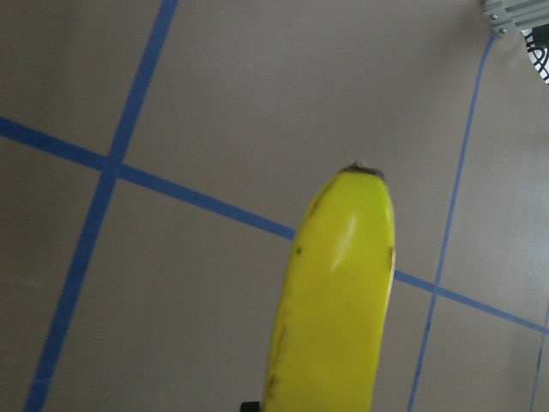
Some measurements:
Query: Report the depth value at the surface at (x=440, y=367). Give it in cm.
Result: It's roughly 50.6cm from the lens.
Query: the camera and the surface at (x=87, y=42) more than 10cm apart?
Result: Yes.
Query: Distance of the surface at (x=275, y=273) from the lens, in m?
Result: About 0.338m from the camera.
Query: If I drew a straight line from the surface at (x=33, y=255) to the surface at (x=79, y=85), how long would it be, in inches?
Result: I'd say 4.1in.
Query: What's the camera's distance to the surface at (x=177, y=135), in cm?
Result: 27.8cm from the camera.
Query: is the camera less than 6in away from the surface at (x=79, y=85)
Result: No.
